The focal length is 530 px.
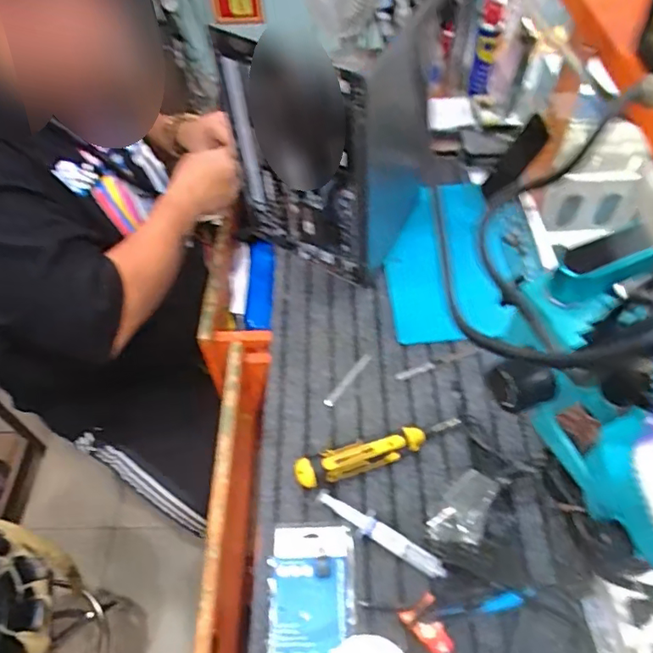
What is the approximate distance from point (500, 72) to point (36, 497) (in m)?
1.549

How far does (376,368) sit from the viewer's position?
0.759 m

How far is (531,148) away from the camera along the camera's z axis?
930 mm

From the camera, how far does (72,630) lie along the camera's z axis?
1.230m

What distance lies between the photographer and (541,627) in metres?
0.545

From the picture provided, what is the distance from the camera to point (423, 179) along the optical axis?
3.639ft

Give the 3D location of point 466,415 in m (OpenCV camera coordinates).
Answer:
(0.181, 0.116, 0.691)

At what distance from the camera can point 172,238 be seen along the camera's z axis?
798 millimetres

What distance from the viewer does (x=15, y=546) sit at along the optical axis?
946 mm

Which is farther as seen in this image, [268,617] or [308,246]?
[308,246]

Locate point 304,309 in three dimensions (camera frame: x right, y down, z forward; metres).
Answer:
(-0.034, -0.026, 0.847)

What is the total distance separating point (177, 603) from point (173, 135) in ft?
3.595

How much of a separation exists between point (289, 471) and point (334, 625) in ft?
0.595

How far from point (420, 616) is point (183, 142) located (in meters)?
0.927

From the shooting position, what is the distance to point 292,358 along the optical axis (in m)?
0.776

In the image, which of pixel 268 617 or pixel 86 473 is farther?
pixel 86 473

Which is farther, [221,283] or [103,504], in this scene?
[103,504]

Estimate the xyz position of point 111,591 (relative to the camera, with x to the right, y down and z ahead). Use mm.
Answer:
(-534, 658, 1328)

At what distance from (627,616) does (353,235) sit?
0.562 metres

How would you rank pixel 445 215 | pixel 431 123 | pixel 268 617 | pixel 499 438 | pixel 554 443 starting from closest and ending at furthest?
pixel 554 443
pixel 268 617
pixel 499 438
pixel 445 215
pixel 431 123

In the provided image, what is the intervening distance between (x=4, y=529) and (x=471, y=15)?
4.537 feet

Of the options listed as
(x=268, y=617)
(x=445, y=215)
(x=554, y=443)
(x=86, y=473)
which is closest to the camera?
(x=554, y=443)

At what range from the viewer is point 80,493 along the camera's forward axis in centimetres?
145.6
